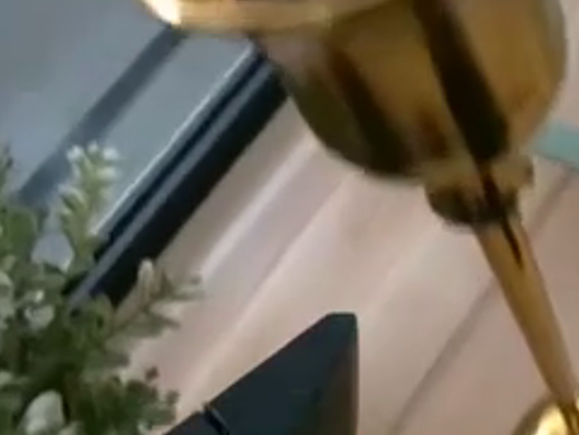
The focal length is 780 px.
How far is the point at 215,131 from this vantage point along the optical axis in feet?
1.208

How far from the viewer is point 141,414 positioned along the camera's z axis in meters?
0.193

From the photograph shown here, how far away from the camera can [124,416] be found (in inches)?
7.34

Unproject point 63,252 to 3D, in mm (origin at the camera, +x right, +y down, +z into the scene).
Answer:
(-56, 9, 209)

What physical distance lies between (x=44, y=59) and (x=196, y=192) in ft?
5.342

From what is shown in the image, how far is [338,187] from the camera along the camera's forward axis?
0.351 metres

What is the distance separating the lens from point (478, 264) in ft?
0.996

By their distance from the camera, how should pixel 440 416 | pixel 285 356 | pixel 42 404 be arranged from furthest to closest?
pixel 440 416, pixel 42 404, pixel 285 356

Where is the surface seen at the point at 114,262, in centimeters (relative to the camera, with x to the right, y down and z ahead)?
(-7.5, 2.0, 36.0)

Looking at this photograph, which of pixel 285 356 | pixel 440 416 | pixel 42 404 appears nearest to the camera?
pixel 285 356

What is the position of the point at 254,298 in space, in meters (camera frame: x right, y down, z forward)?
(-0.014, 0.034, 0.340)

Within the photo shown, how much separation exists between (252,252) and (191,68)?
1363 mm

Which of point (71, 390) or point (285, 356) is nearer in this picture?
point (285, 356)

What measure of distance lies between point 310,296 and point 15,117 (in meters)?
1.623

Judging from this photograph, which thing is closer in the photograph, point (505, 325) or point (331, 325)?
point (331, 325)

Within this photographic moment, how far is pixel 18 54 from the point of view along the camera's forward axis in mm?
1927

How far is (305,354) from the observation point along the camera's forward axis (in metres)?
0.092

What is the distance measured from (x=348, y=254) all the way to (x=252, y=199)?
0.198 feet

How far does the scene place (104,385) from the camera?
18.8 centimetres

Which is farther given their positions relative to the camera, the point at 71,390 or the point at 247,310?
the point at 247,310

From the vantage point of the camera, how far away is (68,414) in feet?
0.583

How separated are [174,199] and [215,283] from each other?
0.144 feet

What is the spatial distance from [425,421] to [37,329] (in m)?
0.154
